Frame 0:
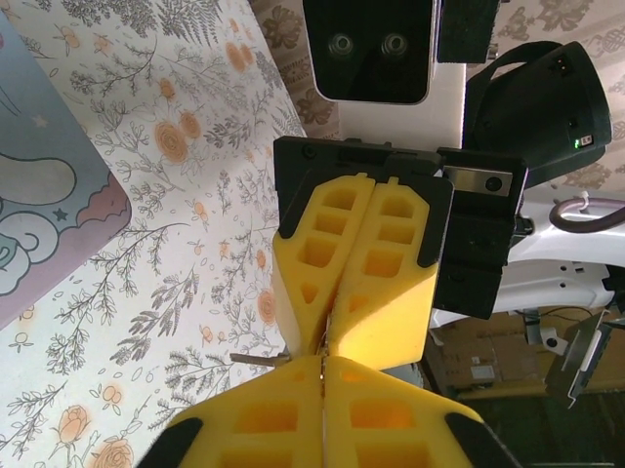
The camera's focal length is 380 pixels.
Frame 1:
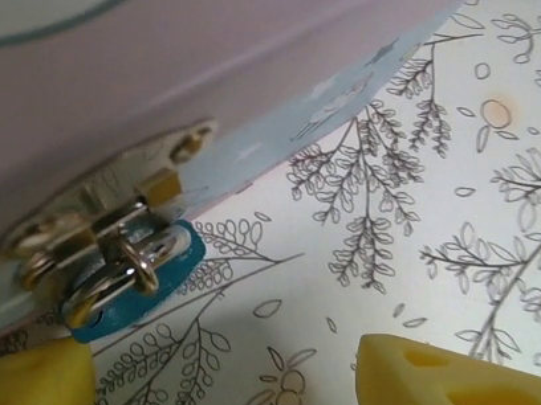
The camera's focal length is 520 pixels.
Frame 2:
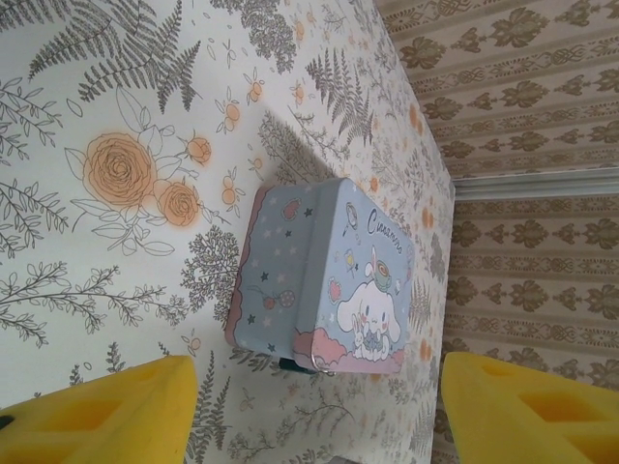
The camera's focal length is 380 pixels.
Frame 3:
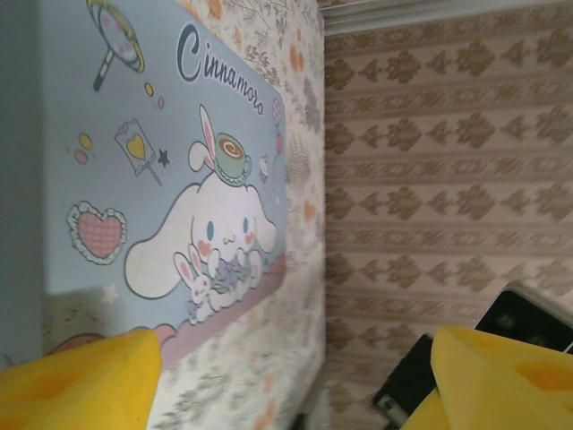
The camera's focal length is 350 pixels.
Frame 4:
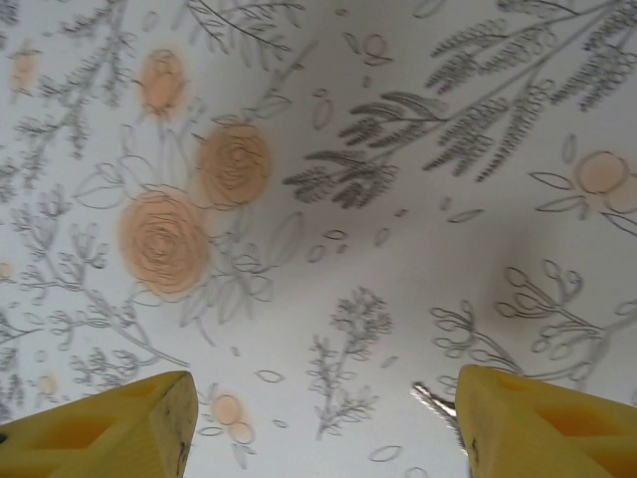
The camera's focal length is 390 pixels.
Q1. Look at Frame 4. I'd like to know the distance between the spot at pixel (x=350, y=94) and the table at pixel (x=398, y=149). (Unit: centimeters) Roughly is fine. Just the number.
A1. 2

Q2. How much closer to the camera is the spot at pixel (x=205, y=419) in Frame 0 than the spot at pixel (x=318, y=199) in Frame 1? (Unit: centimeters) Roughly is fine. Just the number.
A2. 6

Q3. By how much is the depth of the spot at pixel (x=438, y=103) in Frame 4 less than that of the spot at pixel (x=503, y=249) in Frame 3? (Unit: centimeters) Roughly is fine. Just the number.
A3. 56

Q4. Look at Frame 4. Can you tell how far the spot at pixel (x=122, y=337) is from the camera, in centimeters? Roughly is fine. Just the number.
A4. 15

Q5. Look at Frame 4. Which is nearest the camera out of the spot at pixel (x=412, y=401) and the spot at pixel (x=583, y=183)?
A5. spot at pixel (x=583, y=183)

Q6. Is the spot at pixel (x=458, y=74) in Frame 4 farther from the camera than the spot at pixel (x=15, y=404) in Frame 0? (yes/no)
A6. no

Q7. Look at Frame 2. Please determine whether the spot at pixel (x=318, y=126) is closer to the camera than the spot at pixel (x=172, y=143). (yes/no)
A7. no

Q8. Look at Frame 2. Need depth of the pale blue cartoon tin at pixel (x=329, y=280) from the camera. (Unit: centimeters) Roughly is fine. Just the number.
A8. 24

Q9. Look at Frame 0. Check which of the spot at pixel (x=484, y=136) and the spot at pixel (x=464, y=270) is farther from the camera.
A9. spot at pixel (x=484, y=136)

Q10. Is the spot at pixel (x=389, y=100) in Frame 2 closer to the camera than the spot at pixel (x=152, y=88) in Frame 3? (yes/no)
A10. no

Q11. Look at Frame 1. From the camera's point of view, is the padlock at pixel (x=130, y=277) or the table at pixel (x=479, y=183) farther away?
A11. table

